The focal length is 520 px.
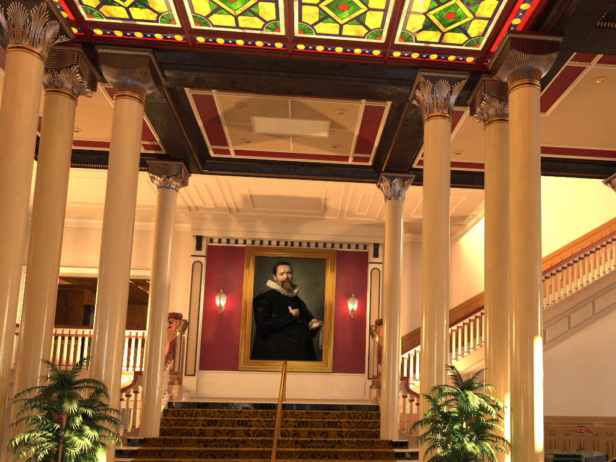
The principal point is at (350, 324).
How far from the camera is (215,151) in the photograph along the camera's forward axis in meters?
9.82

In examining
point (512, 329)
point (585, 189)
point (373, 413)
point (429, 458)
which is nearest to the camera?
point (512, 329)

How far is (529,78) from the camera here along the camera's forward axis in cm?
602

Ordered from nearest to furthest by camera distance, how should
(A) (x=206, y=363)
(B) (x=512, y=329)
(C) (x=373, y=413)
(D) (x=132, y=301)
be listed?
(B) (x=512, y=329) → (C) (x=373, y=413) → (A) (x=206, y=363) → (D) (x=132, y=301)

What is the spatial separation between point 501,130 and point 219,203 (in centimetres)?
805

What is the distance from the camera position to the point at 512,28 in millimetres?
6297

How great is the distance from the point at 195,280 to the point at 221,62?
8.09 meters

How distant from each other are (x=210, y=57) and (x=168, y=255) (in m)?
3.76

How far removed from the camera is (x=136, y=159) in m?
6.45

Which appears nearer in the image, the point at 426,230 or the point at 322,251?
the point at 426,230

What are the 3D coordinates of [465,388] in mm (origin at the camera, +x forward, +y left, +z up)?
(5728, -1288, -709)

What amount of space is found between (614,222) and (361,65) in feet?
39.0

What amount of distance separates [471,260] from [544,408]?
18.4ft

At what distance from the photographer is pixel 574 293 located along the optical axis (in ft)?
37.4

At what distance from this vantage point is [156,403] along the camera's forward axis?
30.0 feet

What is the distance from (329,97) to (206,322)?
7958 mm

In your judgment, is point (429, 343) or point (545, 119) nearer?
point (429, 343)

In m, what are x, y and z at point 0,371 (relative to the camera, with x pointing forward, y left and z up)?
(5.21, 3.47, -0.47)

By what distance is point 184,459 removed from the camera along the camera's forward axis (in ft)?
28.2

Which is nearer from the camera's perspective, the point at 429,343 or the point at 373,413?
the point at 429,343

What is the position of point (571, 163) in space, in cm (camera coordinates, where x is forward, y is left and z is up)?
(988, -415, 303)

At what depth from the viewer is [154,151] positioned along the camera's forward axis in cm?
984

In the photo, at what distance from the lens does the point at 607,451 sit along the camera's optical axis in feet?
36.5
